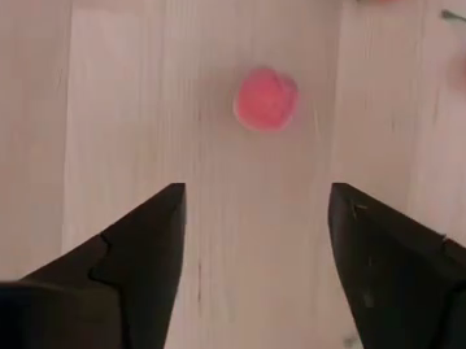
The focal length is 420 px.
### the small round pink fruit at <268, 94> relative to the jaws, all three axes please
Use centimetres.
Move the gripper 1.1 centimetres to the right, 0.4 centimetres up and 9.7 centimetres forward.

